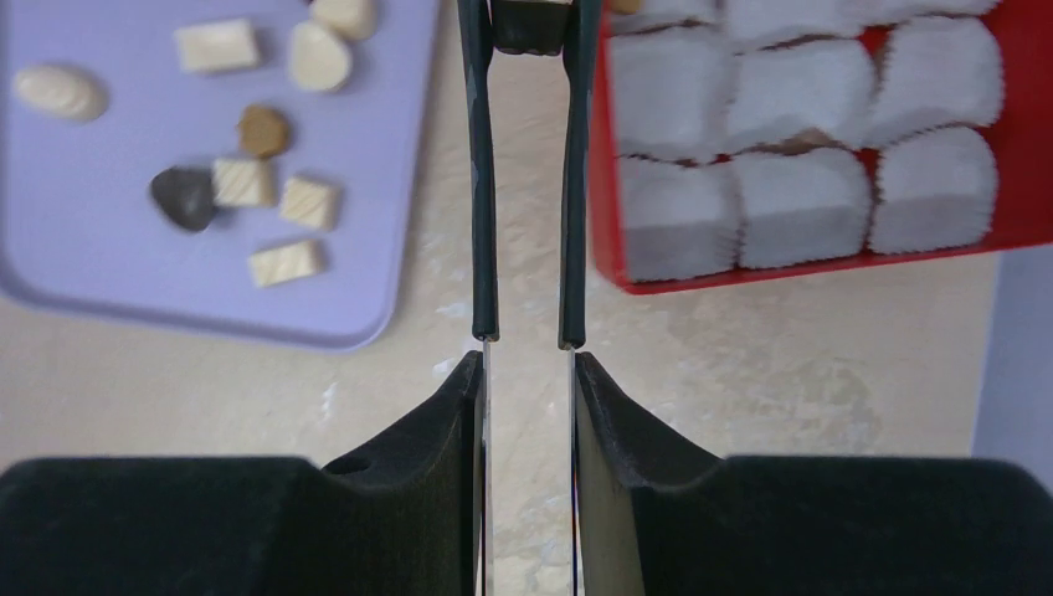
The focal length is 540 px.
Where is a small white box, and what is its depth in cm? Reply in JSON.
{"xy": [217, 44], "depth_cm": 26.8}
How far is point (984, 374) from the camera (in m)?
0.370
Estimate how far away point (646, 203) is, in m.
0.319
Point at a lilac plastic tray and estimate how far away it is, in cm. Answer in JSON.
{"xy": [97, 260], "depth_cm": 29.6}
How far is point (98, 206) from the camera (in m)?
0.291
